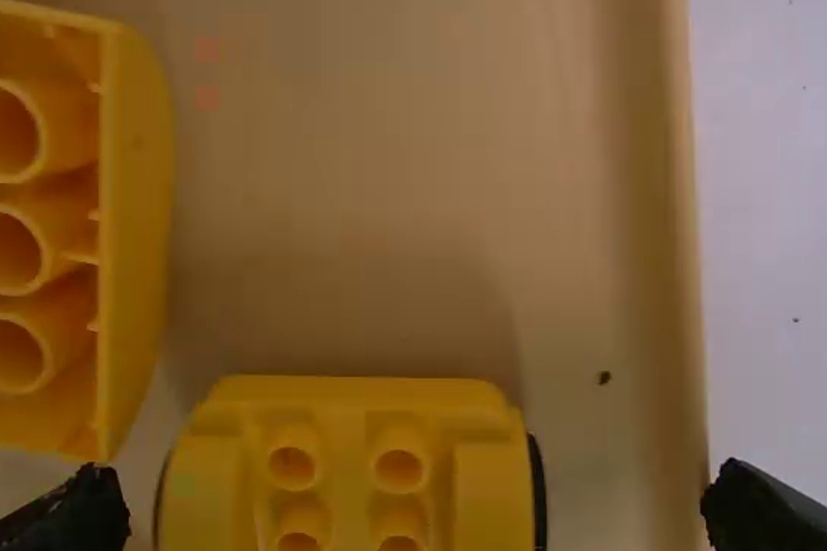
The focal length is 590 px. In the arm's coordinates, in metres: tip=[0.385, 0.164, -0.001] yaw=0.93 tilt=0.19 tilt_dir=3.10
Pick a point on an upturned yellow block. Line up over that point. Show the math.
Upturned yellow block: at (134, 265)
Where the gripper would land: (405, 500)
Gap right in the picture ~ -0.038 m
Gap up in the picture ~ 0.039 m
Picture right, in the arm's axes = (cos(yaw), sin(yaw)) = (cos(0.93), sin(0.93)) = (0.598, 0.802)
Picture up, in the arm's axes = (-sin(yaw), cos(yaw)) = (-0.802, 0.598)
Move = gap right * picture right + gap up * picture up = -0.038 * (0.598, 0.802) + 0.039 * (-0.802, 0.598) = (-0.054, -0.007) m
New position = tip + move = (0.385, 0.164) + (-0.054, -0.007) = (0.331, 0.157) m
Distance to move = sqrt((-0.054)**2 + (-0.007)**2) = 0.054 m
Already lined up (within 0.02 m)? 0.054 >= 0.02, so no
